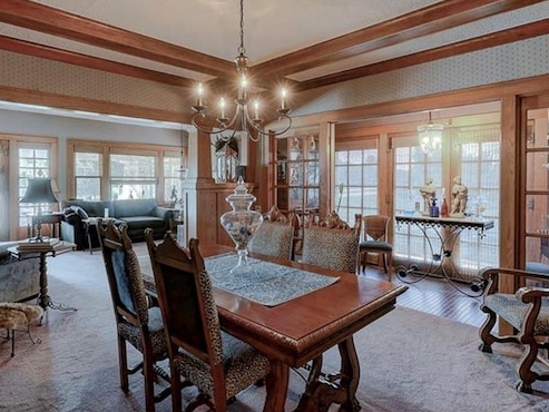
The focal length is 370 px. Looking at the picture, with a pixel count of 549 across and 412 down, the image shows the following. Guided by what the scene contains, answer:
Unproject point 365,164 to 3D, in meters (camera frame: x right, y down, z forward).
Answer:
(1.41, -0.66, 5.98)

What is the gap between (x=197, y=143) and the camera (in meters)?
4.36

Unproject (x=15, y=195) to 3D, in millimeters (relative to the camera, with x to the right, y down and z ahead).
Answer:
(-5058, -206, 6926)

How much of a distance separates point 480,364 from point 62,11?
380 cm

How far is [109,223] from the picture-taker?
2121mm

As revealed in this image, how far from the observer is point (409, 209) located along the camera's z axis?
18.4 ft

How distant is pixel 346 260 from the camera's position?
254 centimetres

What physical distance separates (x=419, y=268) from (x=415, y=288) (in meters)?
0.88

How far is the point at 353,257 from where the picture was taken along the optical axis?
2.53 meters

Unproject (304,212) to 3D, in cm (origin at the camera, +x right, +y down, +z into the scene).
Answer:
(36, 7, 470)

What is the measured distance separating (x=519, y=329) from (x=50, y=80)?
163 inches

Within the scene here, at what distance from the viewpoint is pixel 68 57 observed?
3278 mm

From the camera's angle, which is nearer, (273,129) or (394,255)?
(273,129)

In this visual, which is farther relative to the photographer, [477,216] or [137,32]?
[477,216]

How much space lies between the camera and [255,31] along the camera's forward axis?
2.86 metres

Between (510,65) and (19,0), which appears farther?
(510,65)

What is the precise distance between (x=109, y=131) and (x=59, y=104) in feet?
17.0

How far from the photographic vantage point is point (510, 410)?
2.26 metres

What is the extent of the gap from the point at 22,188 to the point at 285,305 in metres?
7.36

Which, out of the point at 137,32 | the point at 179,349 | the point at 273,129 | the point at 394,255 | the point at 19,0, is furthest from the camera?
the point at 394,255

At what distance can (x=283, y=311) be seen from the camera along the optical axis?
1713mm

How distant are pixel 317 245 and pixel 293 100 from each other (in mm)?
2423

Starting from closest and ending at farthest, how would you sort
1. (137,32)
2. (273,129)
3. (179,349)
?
1. (179,349)
2. (137,32)
3. (273,129)
